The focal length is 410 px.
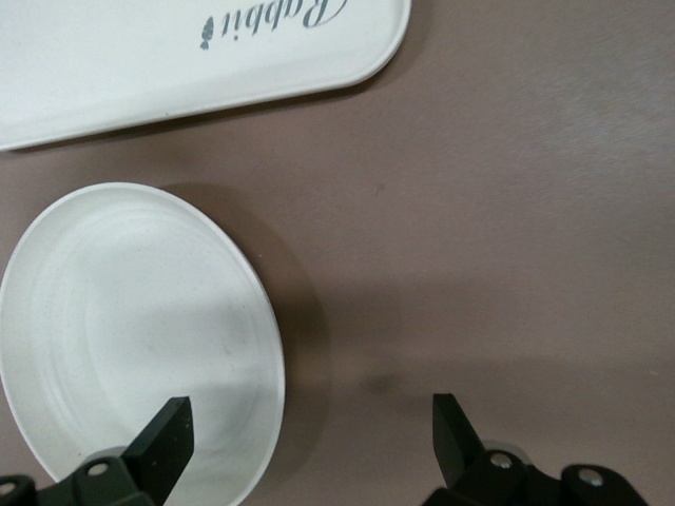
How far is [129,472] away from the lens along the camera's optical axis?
10.4 cm

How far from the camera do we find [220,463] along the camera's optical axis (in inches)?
8.88

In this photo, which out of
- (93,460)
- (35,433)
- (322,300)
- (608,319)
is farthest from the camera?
(35,433)

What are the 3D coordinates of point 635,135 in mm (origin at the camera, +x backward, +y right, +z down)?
(-164, 120, -48)

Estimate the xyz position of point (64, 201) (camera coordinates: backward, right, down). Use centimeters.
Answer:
(-21.7, -14.8, -2.8)

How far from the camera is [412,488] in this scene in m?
0.203

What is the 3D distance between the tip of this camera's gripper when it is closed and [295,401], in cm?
6.0

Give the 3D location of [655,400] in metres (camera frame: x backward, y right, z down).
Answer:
(-0.169, 0.132, 0.061)

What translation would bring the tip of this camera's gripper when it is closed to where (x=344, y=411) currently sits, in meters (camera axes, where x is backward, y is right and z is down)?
(-0.047, 0.013, 0.022)

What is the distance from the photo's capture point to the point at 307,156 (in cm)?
20.5

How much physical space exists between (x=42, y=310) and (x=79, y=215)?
0.075 metres

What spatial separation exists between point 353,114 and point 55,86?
0.604ft

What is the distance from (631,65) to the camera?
162 mm

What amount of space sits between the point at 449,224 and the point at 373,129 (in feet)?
0.188

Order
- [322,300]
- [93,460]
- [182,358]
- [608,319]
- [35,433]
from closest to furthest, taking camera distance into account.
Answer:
[93,460] < [608,319] < [322,300] < [182,358] < [35,433]

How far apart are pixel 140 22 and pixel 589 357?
10.99 inches

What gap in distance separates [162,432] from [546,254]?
6.43 inches

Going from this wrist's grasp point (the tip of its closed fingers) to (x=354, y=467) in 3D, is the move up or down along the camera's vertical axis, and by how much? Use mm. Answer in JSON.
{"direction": "down", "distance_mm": 51}

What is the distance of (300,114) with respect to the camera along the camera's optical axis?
8.03 inches

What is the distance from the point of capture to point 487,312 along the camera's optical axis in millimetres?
186

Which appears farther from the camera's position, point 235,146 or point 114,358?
point 114,358

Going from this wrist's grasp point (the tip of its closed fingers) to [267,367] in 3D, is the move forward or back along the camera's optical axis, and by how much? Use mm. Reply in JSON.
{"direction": "forward", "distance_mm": 49}

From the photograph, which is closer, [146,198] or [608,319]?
[608,319]

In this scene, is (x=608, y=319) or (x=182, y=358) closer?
(x=608, y=319)

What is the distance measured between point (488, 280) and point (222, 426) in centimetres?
16.5

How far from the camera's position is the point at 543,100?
0.172 m

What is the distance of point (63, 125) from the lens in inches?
9.45
